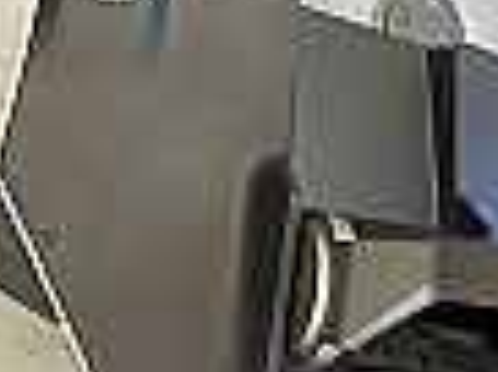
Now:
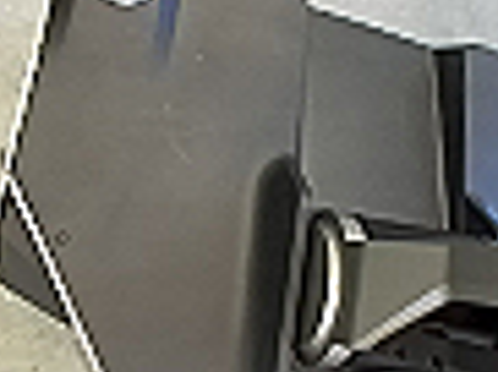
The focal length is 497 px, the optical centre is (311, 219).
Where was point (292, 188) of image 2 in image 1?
[282, 188]
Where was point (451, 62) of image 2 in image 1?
[443, 62]
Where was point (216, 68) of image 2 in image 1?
[206, 66]
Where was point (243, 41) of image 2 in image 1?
[234, 39]
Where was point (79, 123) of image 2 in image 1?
[67, 121]
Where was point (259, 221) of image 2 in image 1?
[250, 221]
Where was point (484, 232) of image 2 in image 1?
[474, 232]
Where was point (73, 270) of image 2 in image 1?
[62, 274]
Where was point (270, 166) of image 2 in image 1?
[260, 166]
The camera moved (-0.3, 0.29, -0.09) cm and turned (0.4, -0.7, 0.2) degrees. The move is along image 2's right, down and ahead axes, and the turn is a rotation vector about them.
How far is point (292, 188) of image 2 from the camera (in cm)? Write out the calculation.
Same point in image 1: (282, 188)
Lens distortion: small
Corrected for the turn = (282, 188) rotated by (-0.4, 0.7, -0.2) degrees = (288, 192)
Shift in x = 288 − 292 = -4 px, too small to triangulate
Depth ≈ 43.7 cm
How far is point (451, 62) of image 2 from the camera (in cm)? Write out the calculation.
Same point in image 1: (443, 62)
Lens distortion: small
Corrected for the turn = (443, 62) rotated by (-0.4, 0.7, -0.2) degrees = (449, 65)
Shift in y = 65 − 62 = 3 px, too small to triangulate
Depth ≈ 58.6 cm
